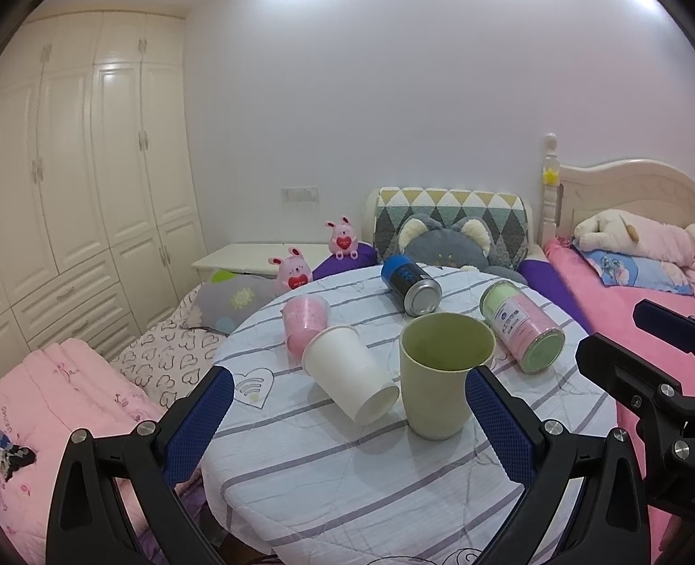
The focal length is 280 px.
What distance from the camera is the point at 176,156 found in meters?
1.606

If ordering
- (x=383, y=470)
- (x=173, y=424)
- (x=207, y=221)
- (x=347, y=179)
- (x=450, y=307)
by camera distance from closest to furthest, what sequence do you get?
(x=173, y=424) → (x=383, y=470) → (x=450, y=307) → (x=347, y=179) → (x=207, y=221)

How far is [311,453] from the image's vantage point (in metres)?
0.221

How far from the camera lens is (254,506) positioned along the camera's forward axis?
0.560 ft

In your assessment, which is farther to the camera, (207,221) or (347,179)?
(207,221)

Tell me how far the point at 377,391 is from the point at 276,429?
11.3cm

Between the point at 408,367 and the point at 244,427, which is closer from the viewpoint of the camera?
the point at 408,367

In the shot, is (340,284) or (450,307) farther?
(340,284)

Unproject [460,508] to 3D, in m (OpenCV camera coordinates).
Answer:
(0.089, 0.176, 0.152)

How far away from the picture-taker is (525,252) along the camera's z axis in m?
0.965

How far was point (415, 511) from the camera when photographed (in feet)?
0.520

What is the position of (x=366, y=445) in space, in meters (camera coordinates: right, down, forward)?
(0.018, 0.150, 0.226)

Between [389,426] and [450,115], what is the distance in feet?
4.145

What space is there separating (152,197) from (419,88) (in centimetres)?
174.7

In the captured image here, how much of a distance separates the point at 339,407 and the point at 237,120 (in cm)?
177.6

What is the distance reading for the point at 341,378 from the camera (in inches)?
9.81

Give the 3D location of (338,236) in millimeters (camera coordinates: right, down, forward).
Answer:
(-34, -178, 1067)

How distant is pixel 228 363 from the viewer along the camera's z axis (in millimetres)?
345

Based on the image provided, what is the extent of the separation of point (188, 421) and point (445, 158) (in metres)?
1.331

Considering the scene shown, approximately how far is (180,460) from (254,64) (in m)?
1.863

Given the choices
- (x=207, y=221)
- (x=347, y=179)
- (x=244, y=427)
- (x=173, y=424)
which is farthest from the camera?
(x=207, y=221)

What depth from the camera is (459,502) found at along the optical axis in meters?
0.158

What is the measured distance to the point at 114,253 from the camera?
1293mm
